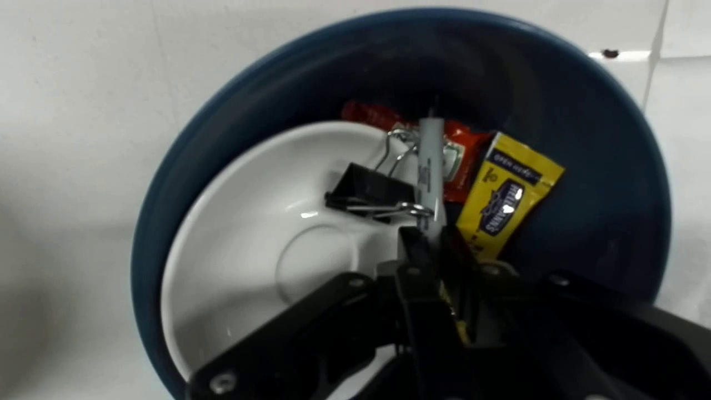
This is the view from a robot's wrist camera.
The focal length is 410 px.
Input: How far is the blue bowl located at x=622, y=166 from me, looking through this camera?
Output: I'd say 0.137 m.
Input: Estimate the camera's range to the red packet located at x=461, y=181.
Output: 0.176 m or so.
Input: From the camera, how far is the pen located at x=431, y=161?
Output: Roughly 0.162 m.
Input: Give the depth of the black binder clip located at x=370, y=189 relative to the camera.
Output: The depth is 0.161 m.
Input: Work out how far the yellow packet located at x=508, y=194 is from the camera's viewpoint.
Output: Roughly 0.172 m from the viewpoint.
